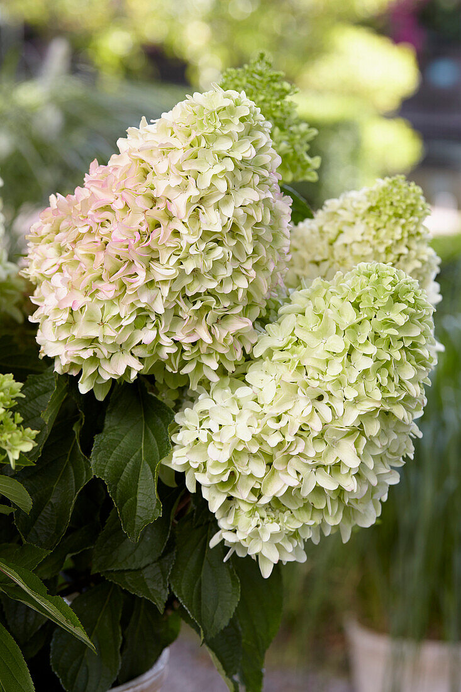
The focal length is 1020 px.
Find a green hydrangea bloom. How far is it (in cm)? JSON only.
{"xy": [165, 250], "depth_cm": 56.5}
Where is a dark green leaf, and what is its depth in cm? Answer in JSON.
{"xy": [133, 454], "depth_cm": 60.0}
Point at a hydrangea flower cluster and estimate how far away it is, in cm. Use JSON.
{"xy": [314, 415], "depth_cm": 55.7}
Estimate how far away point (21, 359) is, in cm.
68.7
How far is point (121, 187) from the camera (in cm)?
56.5
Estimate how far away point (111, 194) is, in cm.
57.1
